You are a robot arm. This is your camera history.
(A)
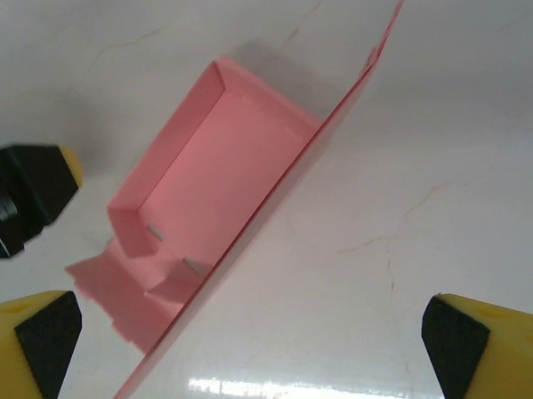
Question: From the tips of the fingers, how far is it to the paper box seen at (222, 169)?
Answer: 20.8 centimeters.

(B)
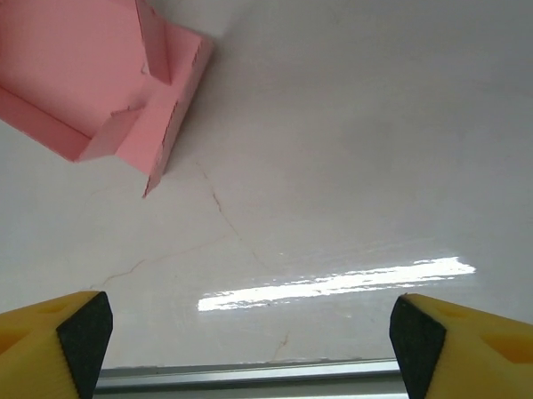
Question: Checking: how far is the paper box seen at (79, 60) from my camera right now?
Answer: 25.6 centimeters.

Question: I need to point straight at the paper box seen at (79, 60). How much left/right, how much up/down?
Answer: Left 12.6 centimeters / up 4.0 centimeters.

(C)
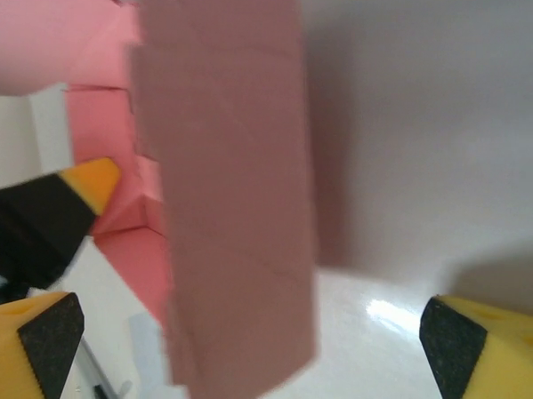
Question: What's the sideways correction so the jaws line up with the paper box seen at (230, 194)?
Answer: Left 0.5 centimeters.

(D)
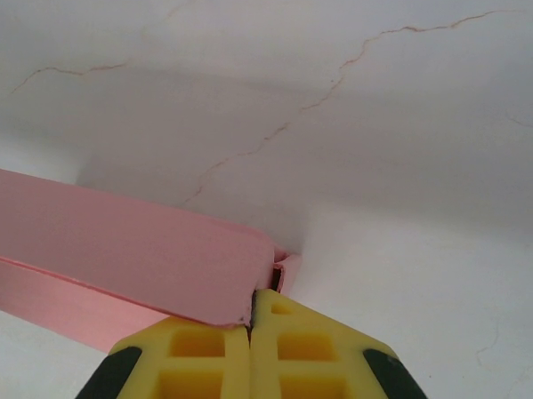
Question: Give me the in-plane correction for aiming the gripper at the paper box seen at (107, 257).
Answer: Left 3.8 centimeters / up 1.4 centimeters.

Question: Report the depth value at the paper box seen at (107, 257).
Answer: 9.2 centimeters.

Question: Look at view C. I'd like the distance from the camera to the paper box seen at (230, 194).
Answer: 8.0 centimeters.

